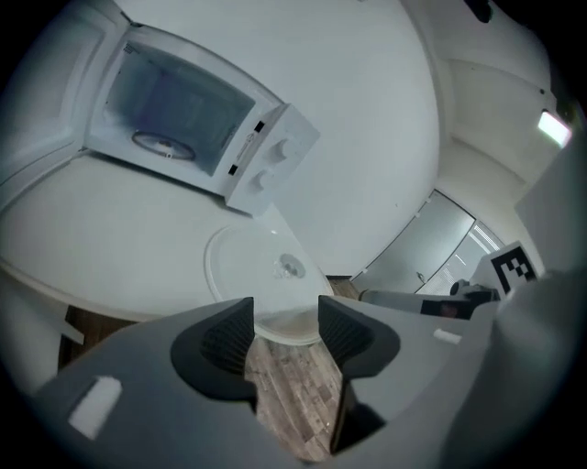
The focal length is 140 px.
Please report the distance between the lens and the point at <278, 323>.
Its depth is about 15.8cm.
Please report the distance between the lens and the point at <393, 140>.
Its depth is about 80.2cm.
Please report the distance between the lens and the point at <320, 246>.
Its depth is about 125.8cm.
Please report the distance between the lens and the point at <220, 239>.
Its depth is about 21.5cm.
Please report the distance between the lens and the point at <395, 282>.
Its depth is about 187.4cm.
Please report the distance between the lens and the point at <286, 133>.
Its depth is about 22.6cm.
